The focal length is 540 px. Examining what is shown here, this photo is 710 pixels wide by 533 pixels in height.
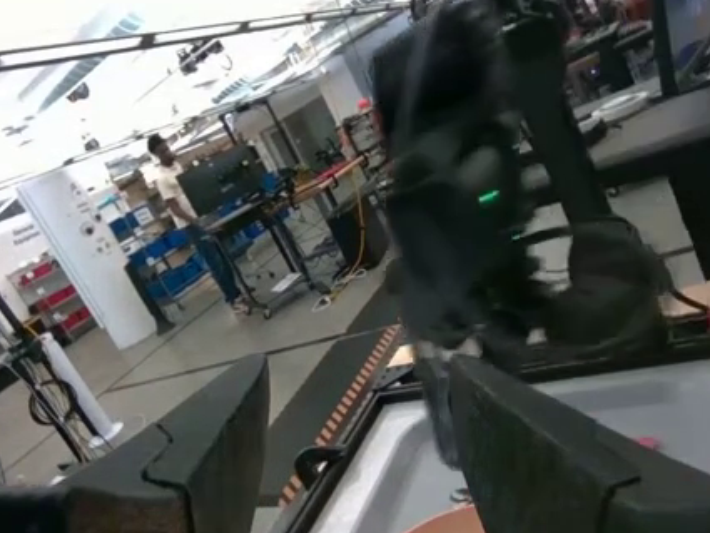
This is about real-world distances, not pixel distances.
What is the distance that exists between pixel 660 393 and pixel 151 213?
5.73 m

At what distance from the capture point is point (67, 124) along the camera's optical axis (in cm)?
531.0

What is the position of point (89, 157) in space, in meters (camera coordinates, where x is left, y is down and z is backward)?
(2.782, -1.137, -5.457)

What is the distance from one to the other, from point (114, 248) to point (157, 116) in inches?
58.24

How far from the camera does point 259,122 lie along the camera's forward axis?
5735mm

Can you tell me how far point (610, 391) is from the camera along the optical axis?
2.135 ft

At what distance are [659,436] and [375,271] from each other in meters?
4.15

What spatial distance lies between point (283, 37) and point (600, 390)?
571.9cm

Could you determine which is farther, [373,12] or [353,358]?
[373,12]

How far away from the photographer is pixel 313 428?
8.860ft

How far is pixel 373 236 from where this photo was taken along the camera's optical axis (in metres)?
4.79

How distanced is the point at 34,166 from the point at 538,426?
20.180ft

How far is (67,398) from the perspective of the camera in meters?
3.38

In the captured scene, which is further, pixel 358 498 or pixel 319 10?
pixel 319 10

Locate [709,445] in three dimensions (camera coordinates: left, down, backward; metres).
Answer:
(-0.327, 0.166, -0.520)

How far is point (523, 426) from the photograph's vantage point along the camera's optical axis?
7.6cm

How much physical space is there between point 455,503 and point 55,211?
18.400 ft

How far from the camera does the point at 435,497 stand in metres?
0.62

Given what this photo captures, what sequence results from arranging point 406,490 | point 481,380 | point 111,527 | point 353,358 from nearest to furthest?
point 111,527 → point 481,380 → point 406,490 → point 353,358

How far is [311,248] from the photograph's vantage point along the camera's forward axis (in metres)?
5.33

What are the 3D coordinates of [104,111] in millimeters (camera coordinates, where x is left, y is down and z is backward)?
(2608, -1616, -5445)

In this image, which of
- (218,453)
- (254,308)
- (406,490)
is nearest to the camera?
(218,453)
